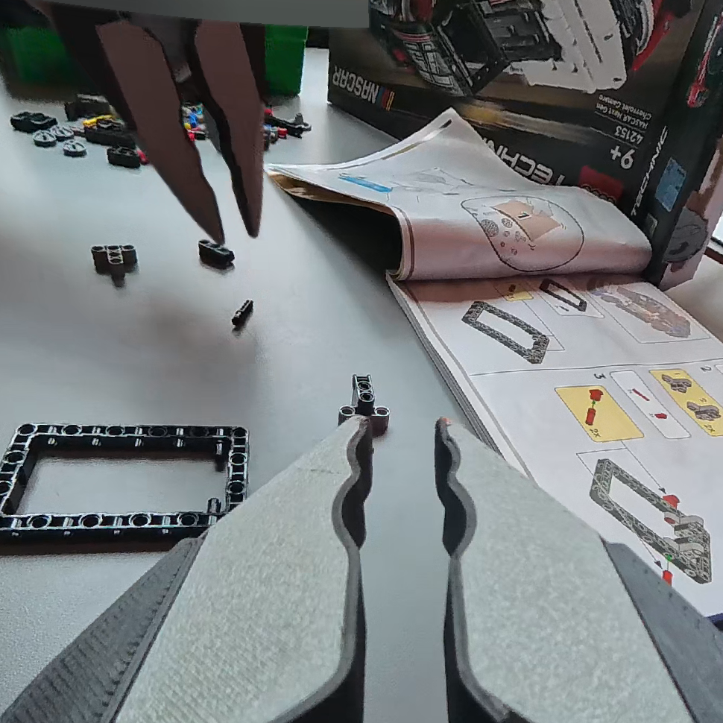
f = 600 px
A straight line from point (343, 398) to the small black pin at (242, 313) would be 8.0 centimetres long.
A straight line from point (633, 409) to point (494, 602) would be 25.8 centimetres long.
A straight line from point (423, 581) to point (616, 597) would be 13.9 centimetres long.
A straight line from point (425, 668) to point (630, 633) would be 12.5 centimetres long.
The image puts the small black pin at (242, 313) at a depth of 33.7 centimetres.
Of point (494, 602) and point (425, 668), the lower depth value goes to point (494, 602).
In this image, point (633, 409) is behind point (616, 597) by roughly 22.6 centimetres.
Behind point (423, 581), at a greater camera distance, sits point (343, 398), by 8.8 centimetres.
